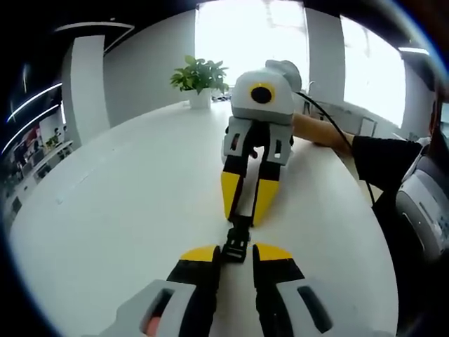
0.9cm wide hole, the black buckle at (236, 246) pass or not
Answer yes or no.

No

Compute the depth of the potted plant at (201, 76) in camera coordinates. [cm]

~71.8cm

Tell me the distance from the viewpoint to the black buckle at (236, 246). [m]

~0.120m

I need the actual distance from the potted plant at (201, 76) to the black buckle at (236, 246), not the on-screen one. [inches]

~35.5in

